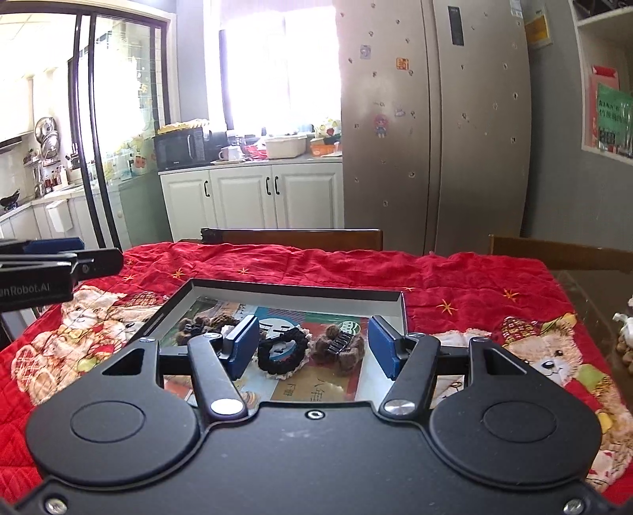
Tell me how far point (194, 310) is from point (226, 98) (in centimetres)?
214.7

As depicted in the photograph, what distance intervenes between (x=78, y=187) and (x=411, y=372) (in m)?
3.028

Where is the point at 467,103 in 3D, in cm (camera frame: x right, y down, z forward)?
(66.9, -63.6, 105.3)

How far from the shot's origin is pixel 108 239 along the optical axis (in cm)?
162.6

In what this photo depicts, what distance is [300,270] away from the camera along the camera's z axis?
1.707 ft

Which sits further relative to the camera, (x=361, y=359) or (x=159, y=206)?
(x=159, y=206)

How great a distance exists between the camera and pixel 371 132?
3.954 ft

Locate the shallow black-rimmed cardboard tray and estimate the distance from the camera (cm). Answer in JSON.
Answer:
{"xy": [301, 291], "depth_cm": 40.3}

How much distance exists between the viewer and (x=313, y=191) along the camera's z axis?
1.749 meters

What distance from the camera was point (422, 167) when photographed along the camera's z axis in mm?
1219

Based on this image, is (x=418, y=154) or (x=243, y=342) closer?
(x=243, y=342)

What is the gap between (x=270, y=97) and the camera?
6.579 ft

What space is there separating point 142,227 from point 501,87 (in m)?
2.473

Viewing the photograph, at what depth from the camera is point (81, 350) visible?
32.2 centimetres

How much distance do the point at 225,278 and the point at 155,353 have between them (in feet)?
1.448

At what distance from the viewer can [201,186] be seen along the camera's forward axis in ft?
6.193

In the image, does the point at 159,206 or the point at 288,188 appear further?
the point at 159,206

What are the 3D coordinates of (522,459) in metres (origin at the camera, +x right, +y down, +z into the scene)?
(0.037, 0.038, 0.032)
